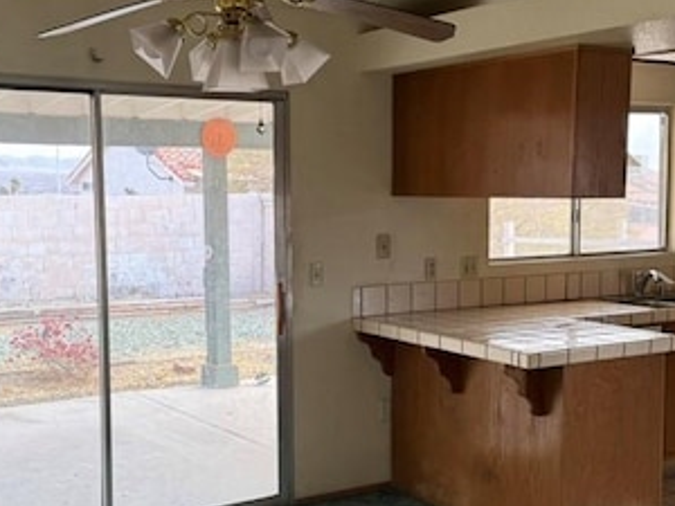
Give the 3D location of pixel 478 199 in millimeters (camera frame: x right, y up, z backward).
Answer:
(689, 261, -4800)

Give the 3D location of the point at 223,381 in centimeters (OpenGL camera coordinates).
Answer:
(-52, -59, -443)

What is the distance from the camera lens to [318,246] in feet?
15.0

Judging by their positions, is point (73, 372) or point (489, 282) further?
point (489, 282)

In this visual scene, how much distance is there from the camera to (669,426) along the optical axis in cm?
501

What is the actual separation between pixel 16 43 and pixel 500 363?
89.8 inches

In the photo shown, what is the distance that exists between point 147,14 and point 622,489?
2.83m

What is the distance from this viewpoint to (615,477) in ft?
13.3

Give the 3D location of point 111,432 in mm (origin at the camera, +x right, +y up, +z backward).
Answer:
(-964, -769, -4109)

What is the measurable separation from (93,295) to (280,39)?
2.18m

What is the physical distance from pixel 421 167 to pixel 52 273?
177 cm

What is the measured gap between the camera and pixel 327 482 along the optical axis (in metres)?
4.70

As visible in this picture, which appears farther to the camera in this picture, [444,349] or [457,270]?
[457,270]

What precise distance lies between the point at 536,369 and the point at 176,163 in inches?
69.1

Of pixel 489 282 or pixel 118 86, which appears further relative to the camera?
pixel 489 282

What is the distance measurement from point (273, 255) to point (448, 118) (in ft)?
3.35

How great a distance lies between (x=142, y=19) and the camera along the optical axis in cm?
410

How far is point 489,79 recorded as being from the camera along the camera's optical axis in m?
4.30

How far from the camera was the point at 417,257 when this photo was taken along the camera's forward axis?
490 centimetres

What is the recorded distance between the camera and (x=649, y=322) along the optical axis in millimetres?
4800

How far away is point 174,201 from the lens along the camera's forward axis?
4.23 m
